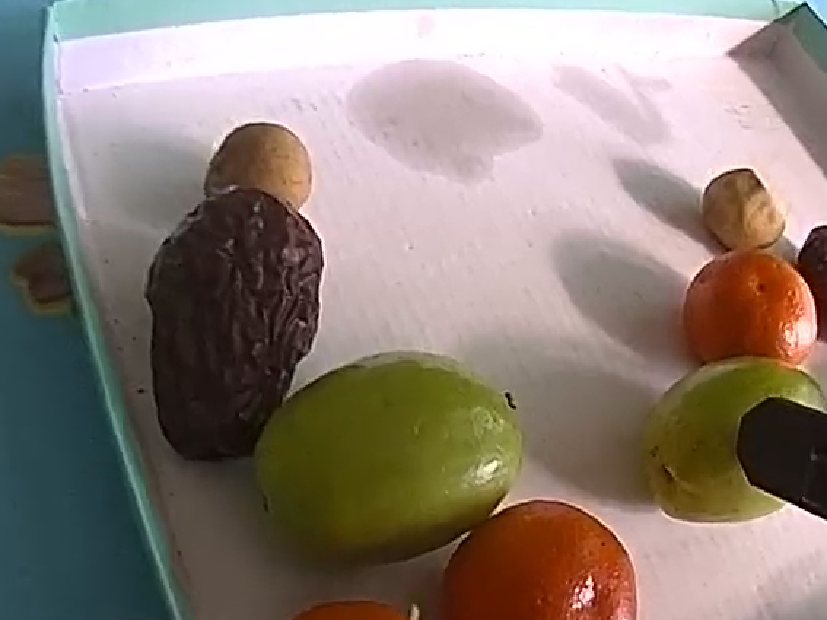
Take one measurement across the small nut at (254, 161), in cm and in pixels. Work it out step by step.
Real size ≈ 2.3 cm
Edge pixels: (213, 155), (311, 170)
Apparent size = √((311 − 213)² + (170 − 155)²) = 99 px
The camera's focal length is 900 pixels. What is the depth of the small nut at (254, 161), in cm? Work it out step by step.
Distance = focal length × real size / apparent size = 900 × 2.3 / 99 = 20.9 cm
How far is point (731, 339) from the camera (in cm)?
21.6
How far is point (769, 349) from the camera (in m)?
0.212
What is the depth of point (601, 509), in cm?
20.4
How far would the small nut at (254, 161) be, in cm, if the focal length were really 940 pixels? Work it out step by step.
Distance = focal length × real size / apparent size = 940 × 2.3 / 99 = 21.8 cm
